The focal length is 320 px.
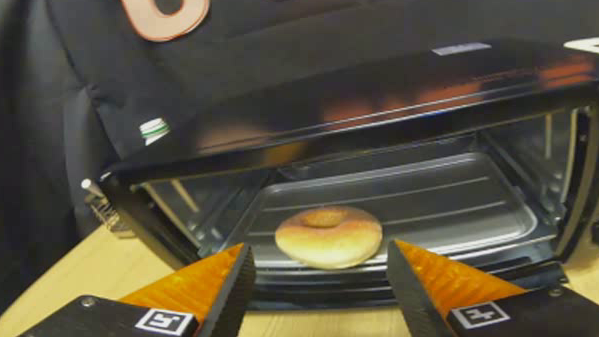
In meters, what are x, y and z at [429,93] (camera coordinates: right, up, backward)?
(0.076, 0.049, -0.172)

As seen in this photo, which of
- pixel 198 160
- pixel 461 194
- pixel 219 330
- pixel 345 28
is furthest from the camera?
pixel 345 28

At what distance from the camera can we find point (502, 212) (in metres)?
0.205

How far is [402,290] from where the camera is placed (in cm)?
12.3

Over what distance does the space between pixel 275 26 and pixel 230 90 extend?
0.187 meters

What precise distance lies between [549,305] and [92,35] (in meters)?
0.959

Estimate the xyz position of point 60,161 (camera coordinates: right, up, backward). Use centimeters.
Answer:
(-69.6, -0.7, -74.5)

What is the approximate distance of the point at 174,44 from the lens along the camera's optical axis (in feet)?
2.045

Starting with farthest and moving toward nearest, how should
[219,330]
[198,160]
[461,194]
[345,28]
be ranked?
[345,28]
[461,194]
[198,160]
[219,330]

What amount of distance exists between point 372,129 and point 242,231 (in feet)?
0.690

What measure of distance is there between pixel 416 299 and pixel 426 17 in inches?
21.86

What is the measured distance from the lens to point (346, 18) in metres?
0.518

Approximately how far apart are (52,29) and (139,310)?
3.283 ft

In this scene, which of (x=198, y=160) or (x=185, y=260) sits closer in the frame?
(x=198, y=160)

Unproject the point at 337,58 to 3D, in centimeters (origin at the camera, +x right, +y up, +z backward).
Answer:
(7.0, 23.4, -56.6)

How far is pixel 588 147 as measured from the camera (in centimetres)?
11.6

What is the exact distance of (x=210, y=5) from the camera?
1.816 feet

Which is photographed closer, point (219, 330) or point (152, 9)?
point (219, 330)

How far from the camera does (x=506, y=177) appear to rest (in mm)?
237

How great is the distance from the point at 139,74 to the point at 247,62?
30.1 cm

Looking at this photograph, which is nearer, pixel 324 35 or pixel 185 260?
pixel 185 260

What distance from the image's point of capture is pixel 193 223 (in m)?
0.264

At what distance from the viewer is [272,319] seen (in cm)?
25.6
